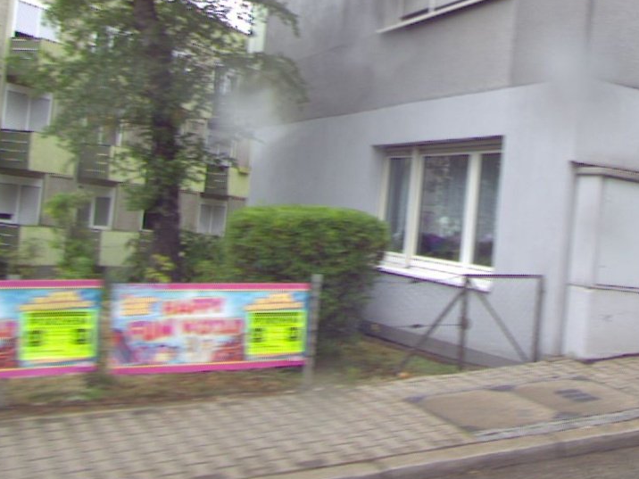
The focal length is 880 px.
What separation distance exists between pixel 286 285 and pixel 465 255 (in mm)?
3108

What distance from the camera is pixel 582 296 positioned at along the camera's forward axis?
285 inches

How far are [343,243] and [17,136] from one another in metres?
22.4

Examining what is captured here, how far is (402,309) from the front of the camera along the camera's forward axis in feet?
32.6

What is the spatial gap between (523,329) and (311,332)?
192 cm

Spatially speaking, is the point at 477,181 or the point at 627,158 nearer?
the point at 627,158

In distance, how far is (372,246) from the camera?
7.94 metres

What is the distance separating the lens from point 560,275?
24.4ft

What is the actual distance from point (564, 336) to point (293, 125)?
7118mm

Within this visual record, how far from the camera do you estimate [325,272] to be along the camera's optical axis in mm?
7458

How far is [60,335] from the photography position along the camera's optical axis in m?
6.04

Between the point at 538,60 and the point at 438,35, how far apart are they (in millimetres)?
1989

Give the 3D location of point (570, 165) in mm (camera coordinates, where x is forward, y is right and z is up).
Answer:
(7395, 2180, 617)

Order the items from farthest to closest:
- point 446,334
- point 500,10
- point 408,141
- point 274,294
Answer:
point 408,141
point 446,334
point 500,10
point 274,294

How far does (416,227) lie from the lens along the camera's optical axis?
10.5m

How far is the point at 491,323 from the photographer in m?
8.22

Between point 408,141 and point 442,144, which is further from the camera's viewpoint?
point 408,141

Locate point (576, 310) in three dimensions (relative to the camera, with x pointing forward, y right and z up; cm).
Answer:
(719, 216, -58)

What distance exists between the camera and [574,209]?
7342 millimetres

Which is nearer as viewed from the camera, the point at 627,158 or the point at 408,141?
the point at 627,158

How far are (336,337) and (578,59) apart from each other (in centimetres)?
321

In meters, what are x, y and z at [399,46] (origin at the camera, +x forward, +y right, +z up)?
(10.40, 0.97, 2.22)

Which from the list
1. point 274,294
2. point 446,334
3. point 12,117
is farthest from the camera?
point 12,117
